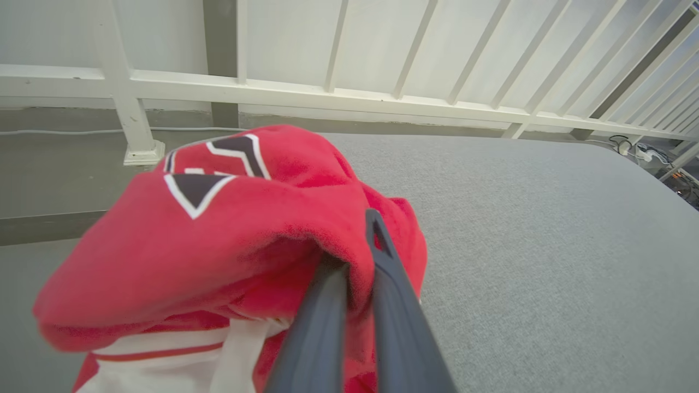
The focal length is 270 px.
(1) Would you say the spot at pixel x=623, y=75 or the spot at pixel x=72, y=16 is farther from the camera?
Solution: The spot at pixel x=623, y=75
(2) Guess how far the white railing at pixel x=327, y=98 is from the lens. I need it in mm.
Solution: 622 millimeters
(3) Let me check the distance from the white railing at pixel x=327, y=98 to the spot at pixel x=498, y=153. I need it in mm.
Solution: 394 millimeters
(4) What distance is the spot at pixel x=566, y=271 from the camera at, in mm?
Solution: 261 millimeters
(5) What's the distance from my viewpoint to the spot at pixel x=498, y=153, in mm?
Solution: 382 millimeters
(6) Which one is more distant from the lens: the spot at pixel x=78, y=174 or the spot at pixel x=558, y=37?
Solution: The spot at pixel x=558, y=37
